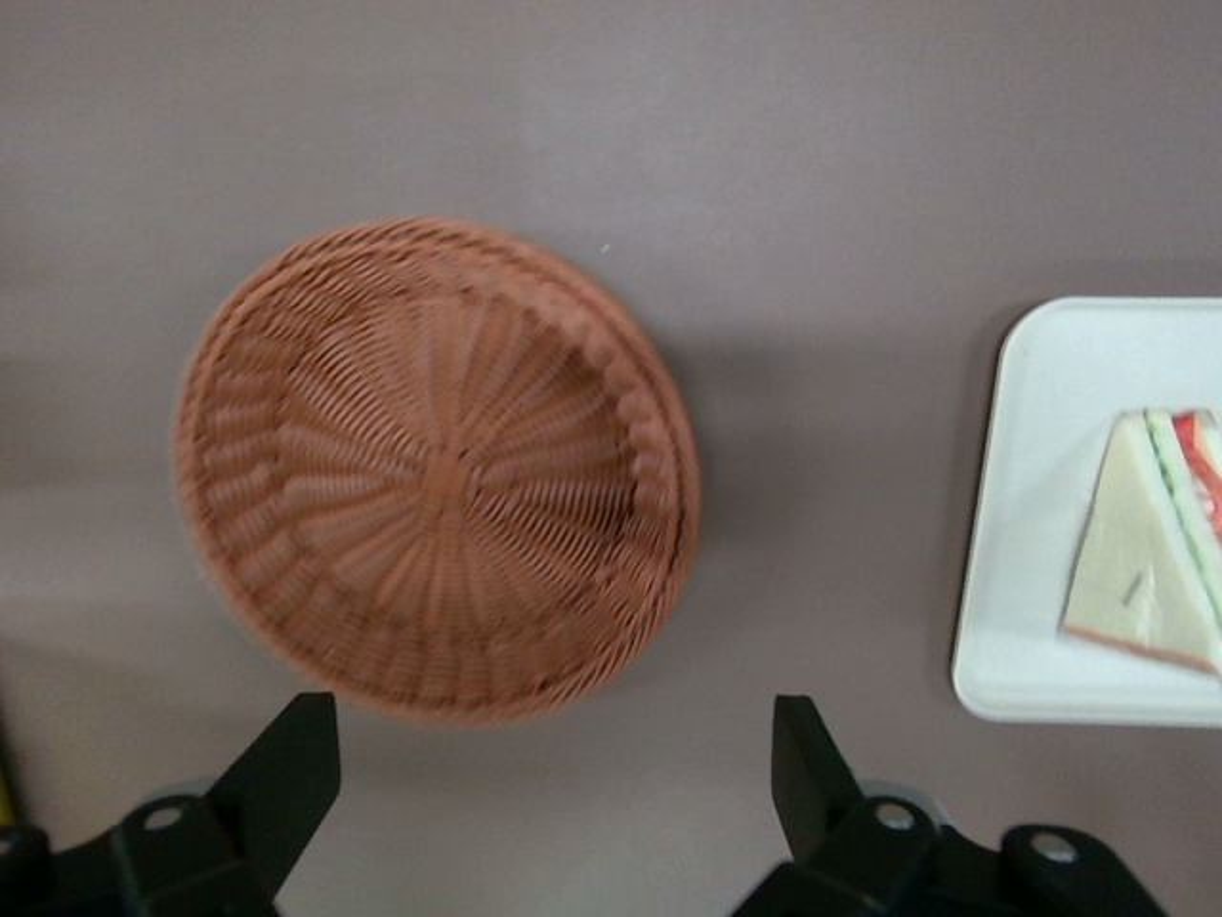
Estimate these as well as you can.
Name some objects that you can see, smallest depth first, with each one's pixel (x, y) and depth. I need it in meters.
white plate: [1070, 367]; 0.415 m
sandwich: [1146, 581]; 0.448 m
brown wicker basket: [434, 467]; 0.450 m

